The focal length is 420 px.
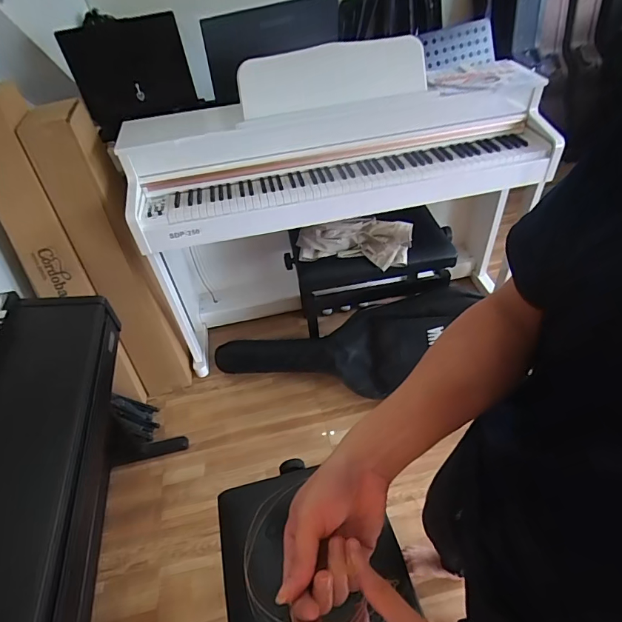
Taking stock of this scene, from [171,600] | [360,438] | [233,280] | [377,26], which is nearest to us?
[360,438]

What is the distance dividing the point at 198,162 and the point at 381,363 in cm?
89.8

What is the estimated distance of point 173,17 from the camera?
1364 millimetres

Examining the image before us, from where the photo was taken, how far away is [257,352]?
155.5 centimetres

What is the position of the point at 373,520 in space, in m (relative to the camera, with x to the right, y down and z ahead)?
(0.053, 0.179, 0.356)

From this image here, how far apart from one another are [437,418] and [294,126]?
1128 millimetres

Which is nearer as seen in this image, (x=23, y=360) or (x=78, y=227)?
(x=23, y=360)

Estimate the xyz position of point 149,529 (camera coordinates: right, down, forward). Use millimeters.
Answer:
(-516, 699, 1335)

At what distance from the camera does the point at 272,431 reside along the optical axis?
1.546 meters

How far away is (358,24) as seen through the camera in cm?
223.0

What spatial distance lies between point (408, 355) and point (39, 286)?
1246mm

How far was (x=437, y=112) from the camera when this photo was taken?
1.300 metres

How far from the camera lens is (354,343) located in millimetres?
1438

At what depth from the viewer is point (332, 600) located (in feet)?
1.055

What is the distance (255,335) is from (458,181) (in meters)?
1.015

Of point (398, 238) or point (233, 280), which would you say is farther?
point (233, 280)

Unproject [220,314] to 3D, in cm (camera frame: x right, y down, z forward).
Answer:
(-40.4, 1.5, 185.7)

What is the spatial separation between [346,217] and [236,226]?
0.348m

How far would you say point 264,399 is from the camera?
162.8 centimetres

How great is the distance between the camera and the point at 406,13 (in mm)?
2292

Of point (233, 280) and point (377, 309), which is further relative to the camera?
point (233, 280)

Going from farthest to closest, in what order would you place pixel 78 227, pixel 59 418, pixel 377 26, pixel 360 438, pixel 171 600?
pixel 377 26 → pixel 78 227 → pixel 171 600 → pixel 59 418 → pixel 360 438

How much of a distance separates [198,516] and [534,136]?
5.381ft
